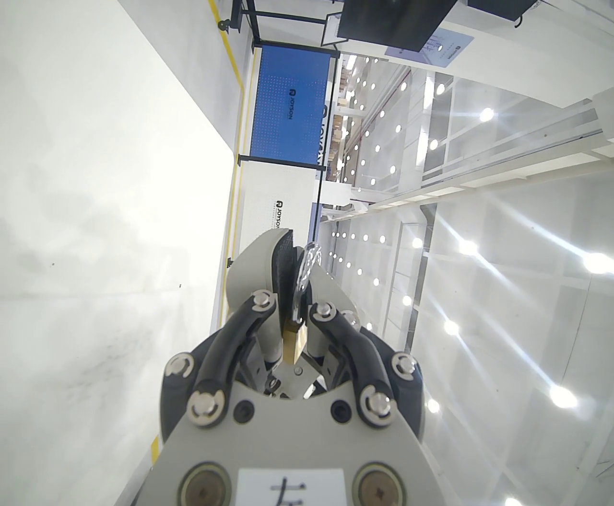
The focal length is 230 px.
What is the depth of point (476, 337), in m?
5.531
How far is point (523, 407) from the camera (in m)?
4.543
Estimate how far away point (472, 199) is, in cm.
522.4
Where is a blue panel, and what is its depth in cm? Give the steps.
Pixel: (287, 109)
Edges: (281, 159), (296, 49)
Apparent size = sqrt((296 - 281)**2 + (159 - 49)**2) = 111 px
True size ~ 140.9 cm
Distance = focal length * true size / apparent size = 230 * 140.9 / 111 = 292.0 cm
